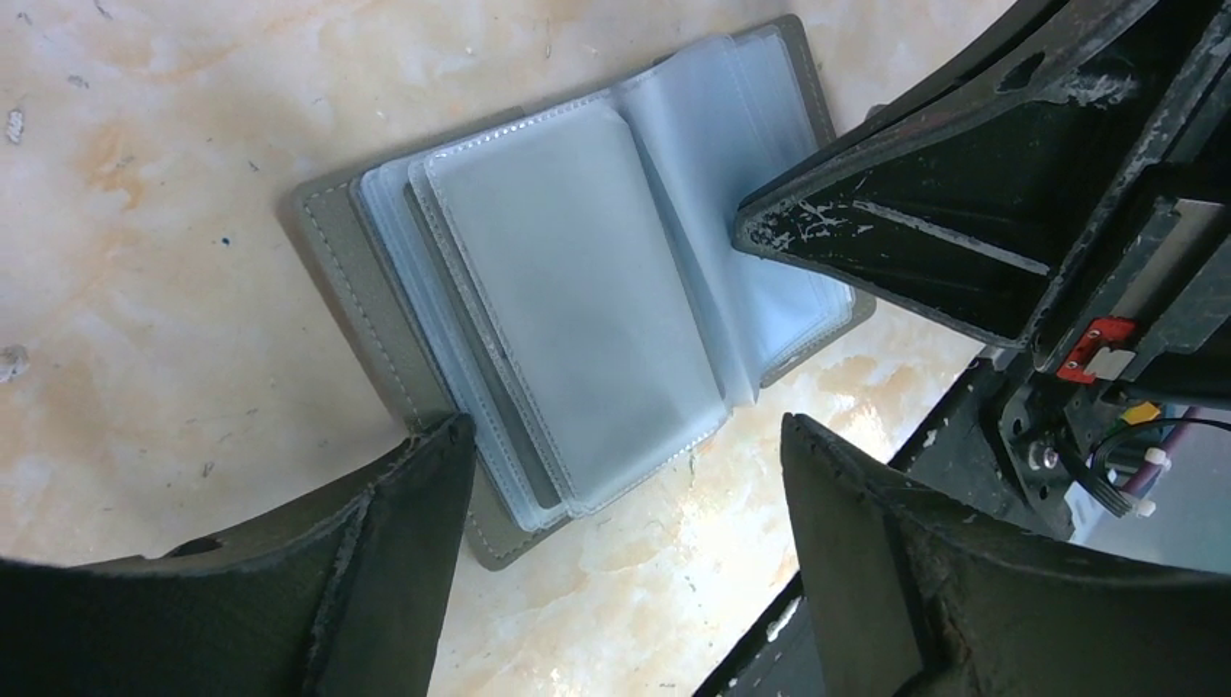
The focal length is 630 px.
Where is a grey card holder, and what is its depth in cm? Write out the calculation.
Position in the image: (549, 298)
Edge pixels: (541, 111), (667, 459)
Span in the image = sqrt((667 - 541)^2 + (459 - 111)^2) = 370 px
Actual span ≈ 9.6 cm
Depth = focal length * actual span / span in the image = 630 * 9.6 / 370 = 16.3 cm
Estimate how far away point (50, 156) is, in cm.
11.5
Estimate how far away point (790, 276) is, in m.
0.200
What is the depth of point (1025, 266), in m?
0.142
